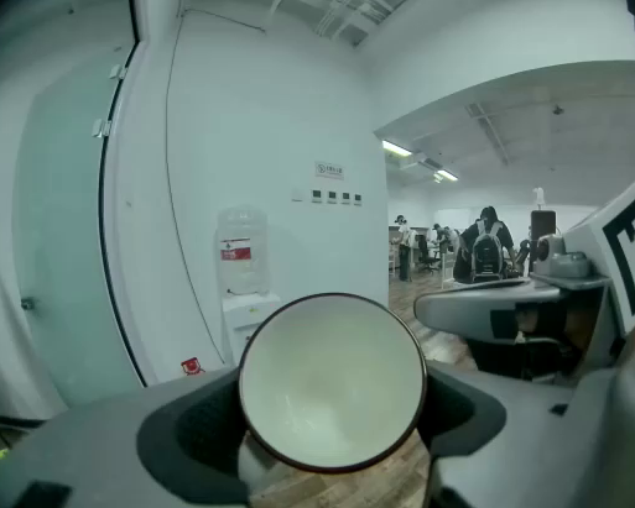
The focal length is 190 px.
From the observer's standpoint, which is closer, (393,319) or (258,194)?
(393,319)

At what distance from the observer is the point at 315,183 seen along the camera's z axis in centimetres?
135.3

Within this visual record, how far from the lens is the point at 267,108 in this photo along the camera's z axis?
1126 mm

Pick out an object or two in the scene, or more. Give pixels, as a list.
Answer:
- cup (331, 381)

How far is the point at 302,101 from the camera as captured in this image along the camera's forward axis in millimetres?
1250

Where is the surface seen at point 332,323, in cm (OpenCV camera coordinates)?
(0.7, 3.5, 9.1)

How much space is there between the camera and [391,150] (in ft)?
11.29

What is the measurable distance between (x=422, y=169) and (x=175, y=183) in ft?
16.85

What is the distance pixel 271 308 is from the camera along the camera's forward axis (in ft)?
3.08

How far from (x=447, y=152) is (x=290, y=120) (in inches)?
198.28

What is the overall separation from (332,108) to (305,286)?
149.5 centimetres

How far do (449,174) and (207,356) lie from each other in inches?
247.26

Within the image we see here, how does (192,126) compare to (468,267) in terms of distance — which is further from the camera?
(468,267)

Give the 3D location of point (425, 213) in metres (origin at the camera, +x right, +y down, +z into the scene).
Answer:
(3.294, -1.318, 5.218)

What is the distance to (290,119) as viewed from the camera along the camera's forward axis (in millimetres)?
1215

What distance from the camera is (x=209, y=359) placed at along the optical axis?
1.01 m

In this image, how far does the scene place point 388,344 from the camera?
8.0cm

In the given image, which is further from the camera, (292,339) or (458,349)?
(458,349)
